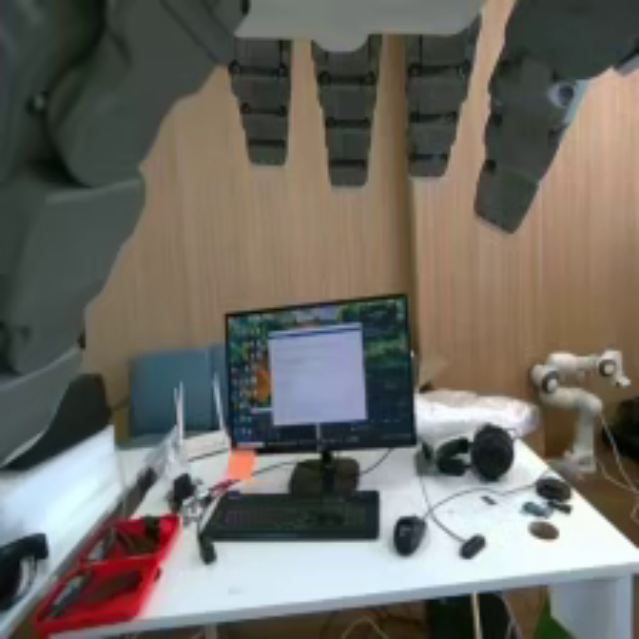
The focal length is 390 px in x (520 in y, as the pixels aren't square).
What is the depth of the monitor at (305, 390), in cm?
114.9
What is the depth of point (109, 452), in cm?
131.2
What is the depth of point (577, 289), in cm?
276.3
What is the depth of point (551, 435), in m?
2.80
